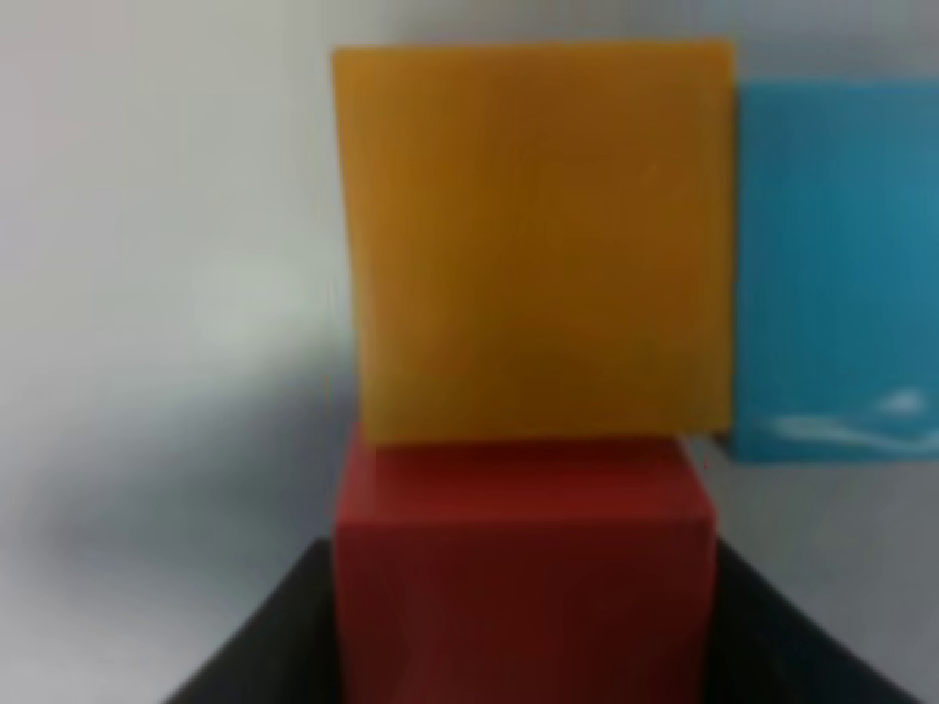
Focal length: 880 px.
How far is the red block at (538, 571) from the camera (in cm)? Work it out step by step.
Physical size ≈ 4.2 cm
Edges: (333, 571), (713, 571)
Size in the image = 713 − 333 = 380 px
Depth = focal length × physical size / size in the image = 880 × 4.2 / 380 = 9.7 cm
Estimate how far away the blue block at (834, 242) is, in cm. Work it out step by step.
Physical size ≈ 4.2 cm
Edges: (834, 82), (834, 462)
Size in the image = 462 − 82 = 380 px
Depth = focal length × physical size / size in the image = 880 × 4.2 / 380 = 9.7 cm
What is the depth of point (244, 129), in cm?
12.5
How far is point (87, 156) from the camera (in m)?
0.125
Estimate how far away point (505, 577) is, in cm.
9.9
